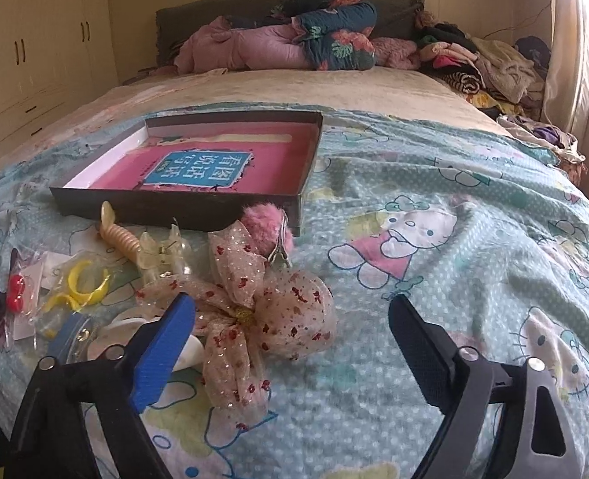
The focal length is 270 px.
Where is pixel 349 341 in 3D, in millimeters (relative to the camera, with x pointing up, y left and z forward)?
(-55, -30, 137)

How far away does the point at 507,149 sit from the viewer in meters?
0.363

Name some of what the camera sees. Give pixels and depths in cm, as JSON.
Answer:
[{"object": "pink fuzzy clip", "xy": [266, 225], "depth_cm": 16.4}, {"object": "spotted chiffon bow", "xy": [259, 311], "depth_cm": 13.8}, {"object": "dark box", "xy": [189, 205], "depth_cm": 19.3}, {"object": "bag", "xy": [81, 284], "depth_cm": 15.1}]

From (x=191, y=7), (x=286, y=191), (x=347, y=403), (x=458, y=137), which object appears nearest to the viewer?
(x=347, y=403)

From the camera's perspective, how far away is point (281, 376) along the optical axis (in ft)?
0.423

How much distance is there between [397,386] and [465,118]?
2.153 ft

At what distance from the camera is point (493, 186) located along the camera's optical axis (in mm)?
232

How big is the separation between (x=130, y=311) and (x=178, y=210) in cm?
9.6

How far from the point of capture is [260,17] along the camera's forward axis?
1455 mm

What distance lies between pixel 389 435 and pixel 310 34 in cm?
133.7

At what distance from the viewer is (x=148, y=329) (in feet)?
0.265

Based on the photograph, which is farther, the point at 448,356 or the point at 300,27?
the point at 300,27

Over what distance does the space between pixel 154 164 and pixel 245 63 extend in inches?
41.69

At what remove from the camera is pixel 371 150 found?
322mm

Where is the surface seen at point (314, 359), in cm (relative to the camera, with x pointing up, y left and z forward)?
(-6.4, -1.1, 13.3)

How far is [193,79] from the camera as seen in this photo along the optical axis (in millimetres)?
1008

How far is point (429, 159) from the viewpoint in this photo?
0.281 meters

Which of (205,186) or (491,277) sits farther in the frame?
(205,186)
